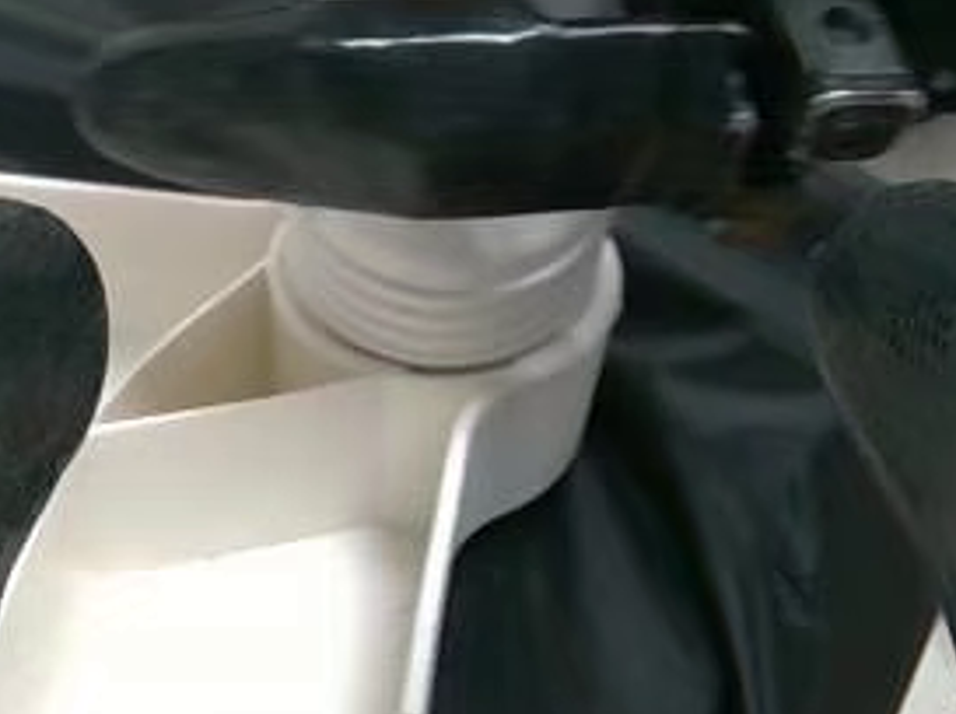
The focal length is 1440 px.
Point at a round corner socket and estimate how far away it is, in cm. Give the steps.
Pixel: (432, 355)
Opposite edges: (270, 288), (592, 295)
Size in the image = √((592 - 270)² + (295 - 288)²) = 322 px
Real size ≈ 4.7 cm
Distance = focal length × real size / size in the image = 1440 × 4.7 / 322 = 21.0 cm
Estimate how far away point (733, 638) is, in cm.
21.4
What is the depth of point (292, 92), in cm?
14.7
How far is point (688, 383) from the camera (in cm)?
24.7
